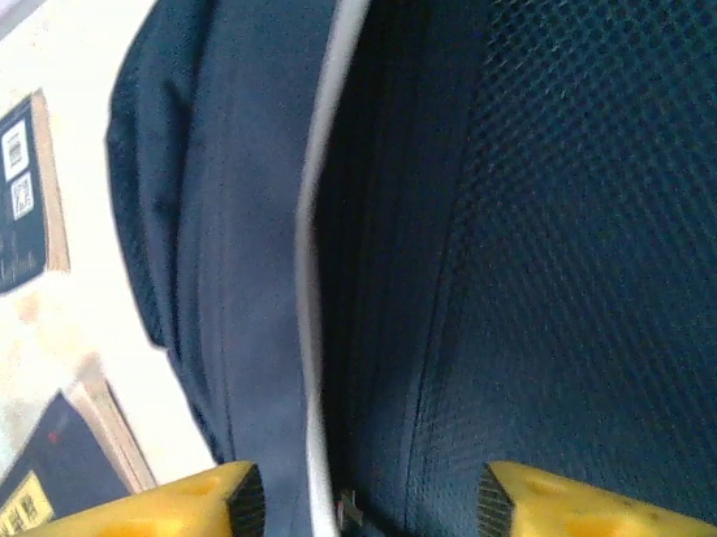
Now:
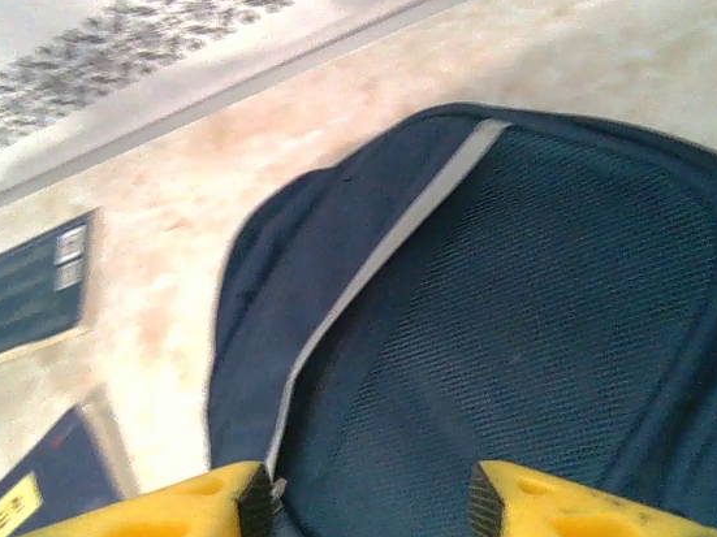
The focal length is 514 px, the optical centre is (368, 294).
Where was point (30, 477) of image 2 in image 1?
[32, 476]
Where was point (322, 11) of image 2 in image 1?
out of view
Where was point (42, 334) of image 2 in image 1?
[11, 282]
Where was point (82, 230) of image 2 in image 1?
[23, 128]
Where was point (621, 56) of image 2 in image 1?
out of view
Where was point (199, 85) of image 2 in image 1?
out of view
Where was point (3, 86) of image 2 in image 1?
out of view
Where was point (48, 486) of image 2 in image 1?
[53, 489]
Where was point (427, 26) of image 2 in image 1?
out of view
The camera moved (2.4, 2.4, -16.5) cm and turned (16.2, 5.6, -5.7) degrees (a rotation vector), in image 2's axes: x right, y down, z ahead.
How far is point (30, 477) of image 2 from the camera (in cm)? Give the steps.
Same point in image 1: (32, 476)
Lens distortion: small
Without the rotation = (32, 476) rotated by (-16.2, -5.6, 5.7) degrees = (-137, 639)
Parallax in x = -137 - 30 = -167 px
Pixels from centre = -137 - 368 = -505 px
Depth = (focal length · move right - pixels from centre · move ahead) / parallax = (514 · 2.4 - (-505) · (-16.5)) / (-167) = (1233.6 - 8332.5) / (-167) = -7098.9 / (-167) = 42.5 cm
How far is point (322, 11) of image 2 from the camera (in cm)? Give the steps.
Same point in image 1: out of view, so can't triangulate
Depth ≈ 45.0 cm
